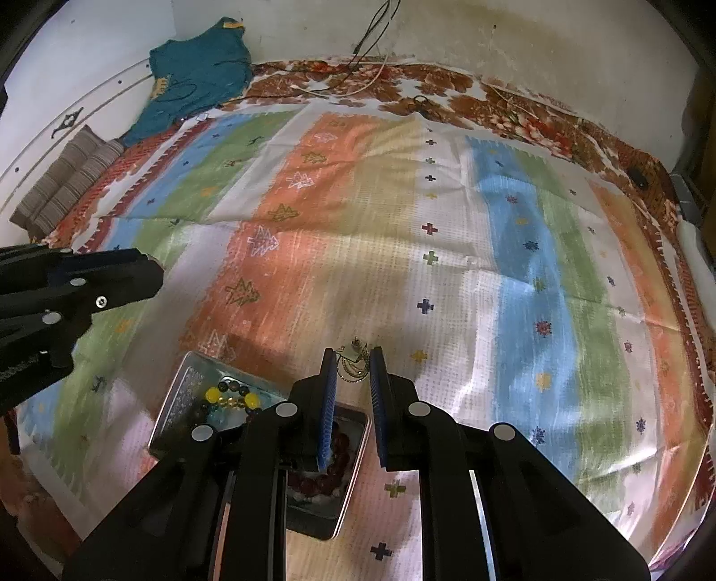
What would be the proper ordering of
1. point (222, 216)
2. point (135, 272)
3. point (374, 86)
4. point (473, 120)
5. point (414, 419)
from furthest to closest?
1. point (374, 86)
2. point (473, 120)
3. point (222, 216)
4. point (135, 272)
5. point (414, 419)

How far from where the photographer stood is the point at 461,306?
265 millimetres

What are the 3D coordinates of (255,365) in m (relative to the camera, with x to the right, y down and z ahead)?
(-0.095, 0.068, 0.238)

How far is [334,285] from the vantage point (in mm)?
285

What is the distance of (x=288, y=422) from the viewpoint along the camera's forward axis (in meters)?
0.07

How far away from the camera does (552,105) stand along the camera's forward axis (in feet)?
1.85

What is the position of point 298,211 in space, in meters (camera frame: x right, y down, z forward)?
(-0.078, -0.108, 0.348)

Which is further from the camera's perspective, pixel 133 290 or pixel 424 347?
pixel 424 347

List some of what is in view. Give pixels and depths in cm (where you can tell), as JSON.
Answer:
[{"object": "striped cushion", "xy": [63, 188]}, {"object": "small gold ornament", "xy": [351, 364], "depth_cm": 24.2}]

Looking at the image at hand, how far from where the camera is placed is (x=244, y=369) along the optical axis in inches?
9.29

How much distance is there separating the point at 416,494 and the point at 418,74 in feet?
3.10

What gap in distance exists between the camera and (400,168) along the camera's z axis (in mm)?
399

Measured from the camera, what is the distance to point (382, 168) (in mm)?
397

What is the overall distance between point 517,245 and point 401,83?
0.62 metres

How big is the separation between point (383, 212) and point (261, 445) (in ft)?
1.03

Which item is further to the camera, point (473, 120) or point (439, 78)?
point (439, 78)

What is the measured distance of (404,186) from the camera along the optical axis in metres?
0.37

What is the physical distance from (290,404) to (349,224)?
0.27 metres
